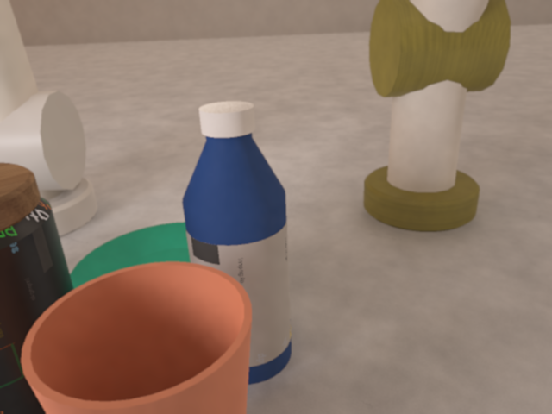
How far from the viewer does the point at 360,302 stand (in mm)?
365

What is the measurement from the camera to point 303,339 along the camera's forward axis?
12.91 inches

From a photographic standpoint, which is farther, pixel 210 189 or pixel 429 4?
pixel 429 4

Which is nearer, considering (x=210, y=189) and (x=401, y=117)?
(x=210, y=189)

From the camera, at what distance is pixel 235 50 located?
2303mm

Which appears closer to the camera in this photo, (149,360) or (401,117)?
(149,360)

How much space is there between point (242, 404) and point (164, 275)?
0.229ft

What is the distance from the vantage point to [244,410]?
0.618 ft

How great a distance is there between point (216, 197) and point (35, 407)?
0.458ft

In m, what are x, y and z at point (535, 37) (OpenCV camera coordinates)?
(1.283, -0.839, 2.239)

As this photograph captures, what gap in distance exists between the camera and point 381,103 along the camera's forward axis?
3.363 feet

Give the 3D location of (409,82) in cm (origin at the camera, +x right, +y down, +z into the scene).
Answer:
(12.4, -11.6, 42.0)

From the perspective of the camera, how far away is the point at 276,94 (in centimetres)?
118.3

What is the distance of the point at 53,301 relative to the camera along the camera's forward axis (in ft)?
0.75

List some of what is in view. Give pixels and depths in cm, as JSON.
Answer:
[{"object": "bottle", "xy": [242, 228], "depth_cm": 24.5}]

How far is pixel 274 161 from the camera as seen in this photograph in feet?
2.27

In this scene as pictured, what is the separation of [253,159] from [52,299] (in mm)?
125

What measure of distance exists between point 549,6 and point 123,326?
3571mm
